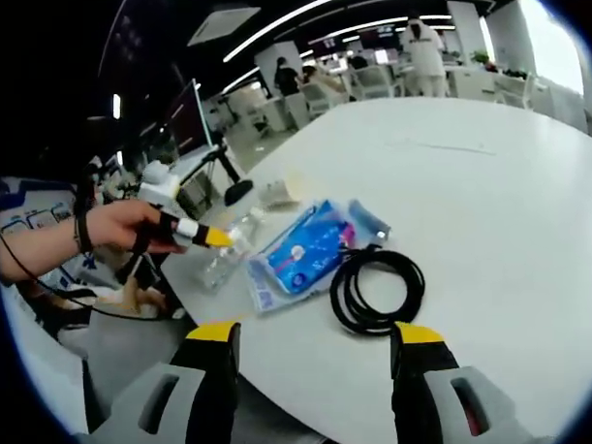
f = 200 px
[request] How far would I have to move to get from the surface at (374, 111) to the surface at (361, 319) in a straight line in cm?
[reply] It comes to 82 centimetres.
[request] Which of the surface at (374, 111) and the surface at (247, 160) is at the front, depth-wise?
[reply] Should be the surface at (374, 111).
[request] Give an estimate of the distance between the surface at (417, 157) and the surface at (247, 160). Measure in cm.
[reply] 330 centimetres or so.
[request] Can you tell how far the surface at (298, 105) is from the camera in cm?
[reply] The surface at (298, 105) sits about 305 centimetres away.
[request] What distance separates the surface at (366, 396) from the camera in cm?
[reply] It's about 14 centimetres away.
[request] How far is the surface at (361, 319) from me, looking through this camera in cm?
[reply] The camera is 20 centimetres from the surface at (361, 319).
[request] What is the depth value of the surface at (303, 193) in cm?
[reply] It's 45 centimetres away.
[request] Distance between the surface at (366, 396) and the surface at (298, 105) please
Measure in cm.
[reply] Looks like 361 centimetres.
